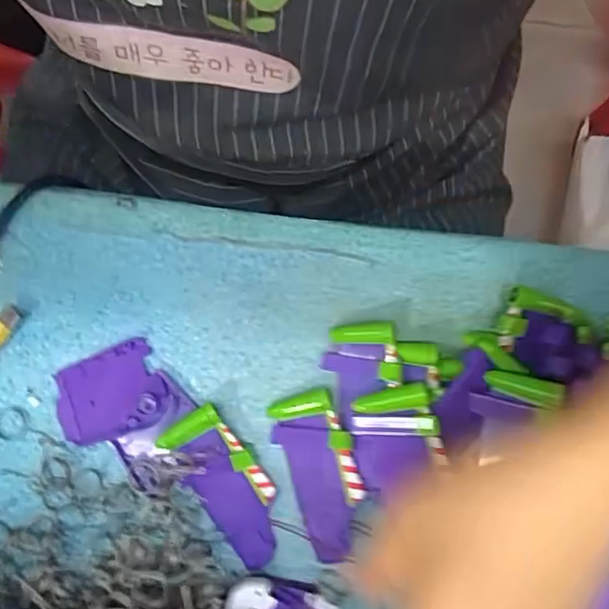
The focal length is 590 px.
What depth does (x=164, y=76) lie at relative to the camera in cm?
33.6

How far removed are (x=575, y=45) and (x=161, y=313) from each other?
43.70 inches

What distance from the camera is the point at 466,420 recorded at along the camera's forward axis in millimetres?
301

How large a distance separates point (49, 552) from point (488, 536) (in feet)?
0.777

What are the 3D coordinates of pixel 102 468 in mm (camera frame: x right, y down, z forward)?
(-115, 94, 334)

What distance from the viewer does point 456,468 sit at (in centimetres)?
30.0

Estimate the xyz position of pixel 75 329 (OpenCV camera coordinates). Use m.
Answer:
(-0.135, 0.015, 0.344)

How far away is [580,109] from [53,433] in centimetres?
112.8

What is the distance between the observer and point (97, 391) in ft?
1.098

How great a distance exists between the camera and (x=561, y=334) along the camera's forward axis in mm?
293

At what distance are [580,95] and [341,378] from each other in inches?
40.95

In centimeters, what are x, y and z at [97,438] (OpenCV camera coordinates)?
(-11.5, 7.5, 32.6)

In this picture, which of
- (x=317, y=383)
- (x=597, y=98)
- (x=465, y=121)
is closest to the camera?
(x=317, y=383)

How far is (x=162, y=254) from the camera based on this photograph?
0.351 meters

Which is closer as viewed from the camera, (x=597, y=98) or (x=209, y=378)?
(x=209, y=378)

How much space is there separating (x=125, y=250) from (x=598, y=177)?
2.881 feet

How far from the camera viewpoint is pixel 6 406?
338mm

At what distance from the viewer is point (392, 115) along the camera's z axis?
401mm

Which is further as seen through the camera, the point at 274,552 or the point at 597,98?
the point at 597,98

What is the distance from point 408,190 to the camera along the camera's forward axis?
0.484 meters

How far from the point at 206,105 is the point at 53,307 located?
0.151 m

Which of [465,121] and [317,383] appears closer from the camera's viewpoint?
[317,383]

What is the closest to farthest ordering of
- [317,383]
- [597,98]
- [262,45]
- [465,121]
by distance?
1. [262,45]
2. [317,383]
3. [465,121]
4. [597,98]
